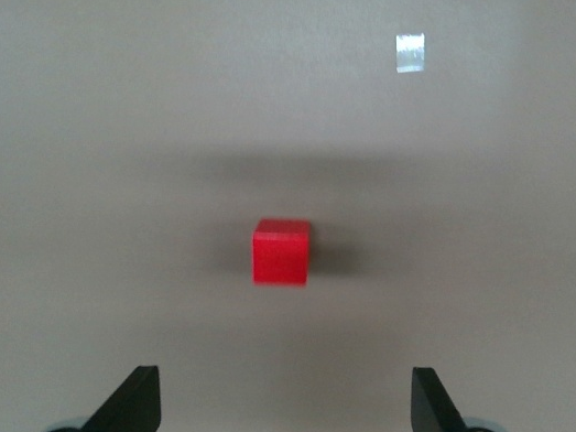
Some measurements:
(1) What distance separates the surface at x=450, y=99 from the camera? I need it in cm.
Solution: That's 36.5 cm.
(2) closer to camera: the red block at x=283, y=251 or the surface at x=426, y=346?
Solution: It's the red block at x=283, y=251.
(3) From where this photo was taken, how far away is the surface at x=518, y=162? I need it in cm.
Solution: 37.3 cm from the camera.
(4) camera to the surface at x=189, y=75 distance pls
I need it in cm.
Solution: The surface at x=189, y=75 sits about 38.2 cm away.
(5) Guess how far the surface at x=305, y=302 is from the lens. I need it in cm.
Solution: Roughly 42.9 cm from the viewpoint.
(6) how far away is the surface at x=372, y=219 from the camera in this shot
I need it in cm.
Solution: Approximately 40.0 cm.
